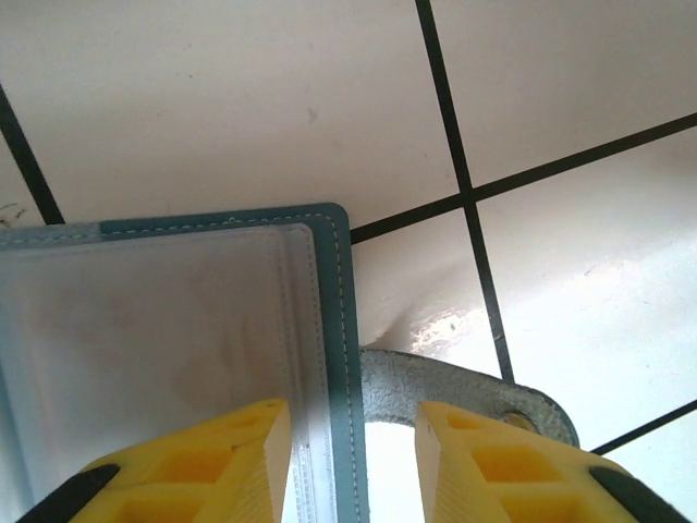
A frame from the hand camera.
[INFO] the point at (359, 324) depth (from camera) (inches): 4.7
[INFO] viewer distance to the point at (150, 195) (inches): 4.0
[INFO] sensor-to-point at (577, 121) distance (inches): 4.9
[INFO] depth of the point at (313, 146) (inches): 4.2
